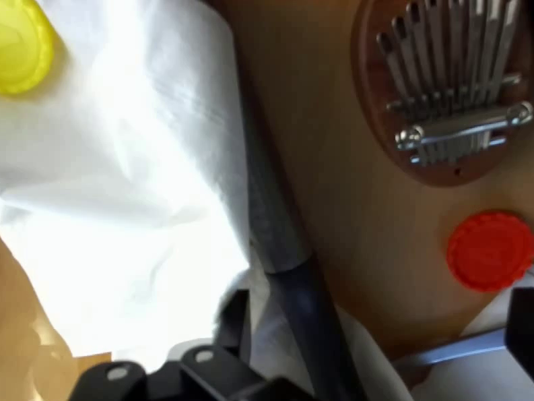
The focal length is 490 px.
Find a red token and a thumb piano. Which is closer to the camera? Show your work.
Red token: pixel (489, 251), depth ≈ 18.5 cm
Thumb piano: pixel (448, 101), depth ≈ 14.9 cm
Compare the depths: 14.9 < 18.5
Closer to the camera: thumb piano
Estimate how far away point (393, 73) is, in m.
0.146
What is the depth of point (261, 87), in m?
0.166
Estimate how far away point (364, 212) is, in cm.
18.2
